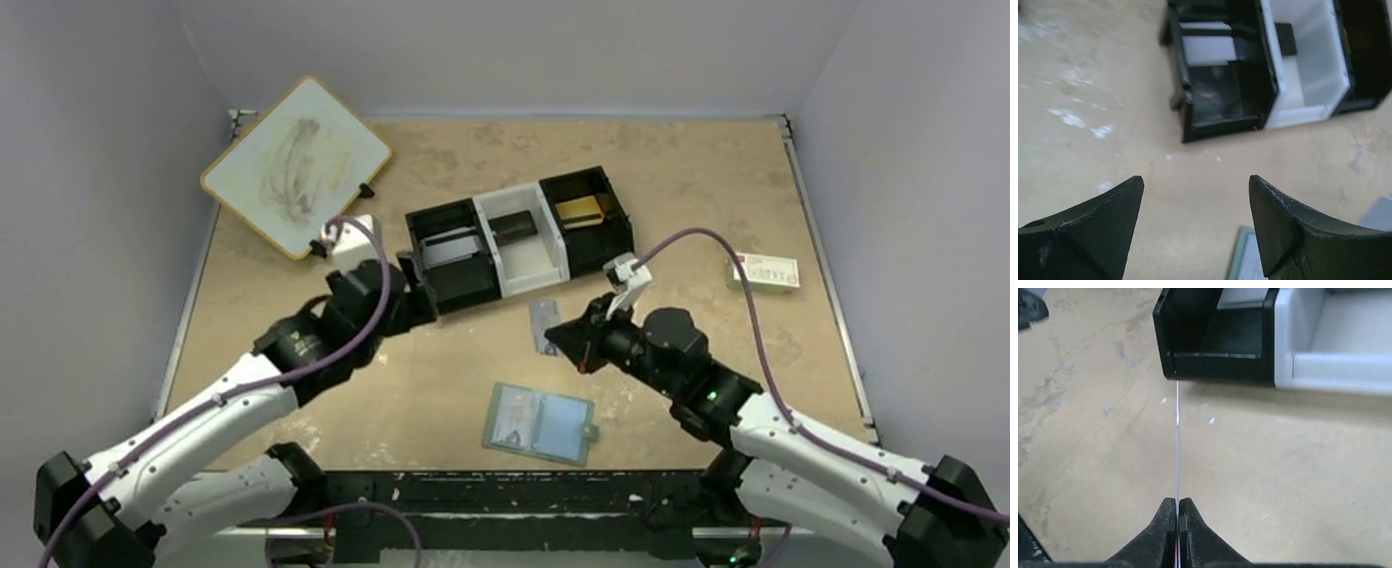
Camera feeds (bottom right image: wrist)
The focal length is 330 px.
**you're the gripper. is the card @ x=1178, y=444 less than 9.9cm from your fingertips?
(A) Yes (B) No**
B

